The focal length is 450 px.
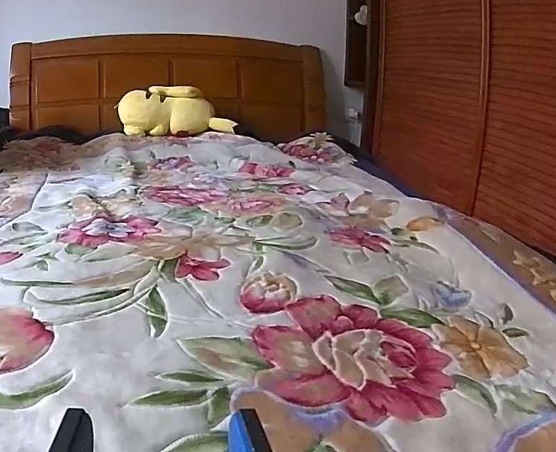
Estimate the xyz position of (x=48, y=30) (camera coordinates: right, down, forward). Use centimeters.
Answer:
(-98.8, -96.9, 178.2)

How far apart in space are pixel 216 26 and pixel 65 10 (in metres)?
0.711

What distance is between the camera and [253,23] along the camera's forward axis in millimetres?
2079

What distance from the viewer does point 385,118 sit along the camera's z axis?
72.49 inches

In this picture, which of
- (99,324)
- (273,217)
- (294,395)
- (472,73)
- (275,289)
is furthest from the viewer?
(472,73)

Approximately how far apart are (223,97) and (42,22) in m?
0.926

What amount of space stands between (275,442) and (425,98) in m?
1.466

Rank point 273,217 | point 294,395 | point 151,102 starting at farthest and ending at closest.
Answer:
1. point 151,102
2. point 273,217
3. point 294,395

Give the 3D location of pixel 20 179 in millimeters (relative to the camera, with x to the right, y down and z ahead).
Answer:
(-777, -171, 1229)

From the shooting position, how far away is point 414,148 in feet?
5.386

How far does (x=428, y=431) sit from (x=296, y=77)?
195.4 centimetres

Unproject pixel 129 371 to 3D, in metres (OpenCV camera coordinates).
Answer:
(-0.158, 0.156, 0.449)

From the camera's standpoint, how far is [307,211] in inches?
43.18

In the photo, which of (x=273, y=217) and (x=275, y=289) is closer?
(x=275, y=289)

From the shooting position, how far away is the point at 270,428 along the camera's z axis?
15.73 inches

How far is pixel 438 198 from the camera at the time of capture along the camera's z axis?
1.506 m

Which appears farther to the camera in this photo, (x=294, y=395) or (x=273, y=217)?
(x=273, y=217)

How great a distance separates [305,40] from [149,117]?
0.961 metres

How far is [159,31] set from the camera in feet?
6.422

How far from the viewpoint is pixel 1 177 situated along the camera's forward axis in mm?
1225

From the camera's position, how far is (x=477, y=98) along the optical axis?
1286 mm

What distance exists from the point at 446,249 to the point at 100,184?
924mm

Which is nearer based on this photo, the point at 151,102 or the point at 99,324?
the point at 99,324
